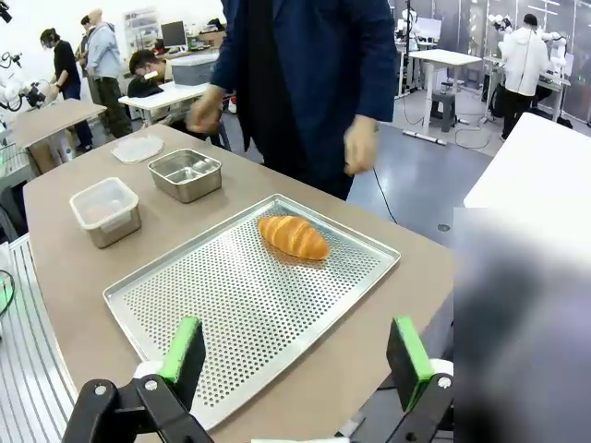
Looking at the frame, which way is the bread from the perforated metal tray @ 265,304, up or down?
Up
is a 10 centimeters opening between the fingers wide enough for the bread? Return a boolean.
True
